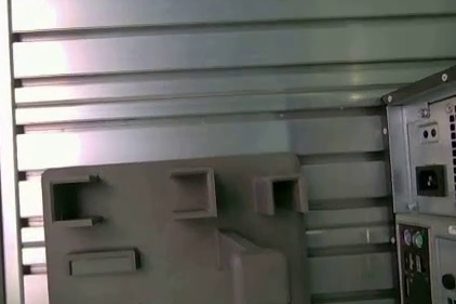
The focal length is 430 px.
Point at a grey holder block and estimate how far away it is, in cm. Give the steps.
Position in the image: (260, 276)
Edges: (230, 271), (287, 266)
Apparent size = √((287 - 230)² + (271 - 266)²) = 57 px
Actual size ≈ 2.9 cm
Distance = focal length · actual size / apparent size = 430 · 2.9 / 57 = 21.9 cm
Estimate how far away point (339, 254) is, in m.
0.369
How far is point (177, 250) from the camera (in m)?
0.356
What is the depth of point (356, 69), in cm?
37.2
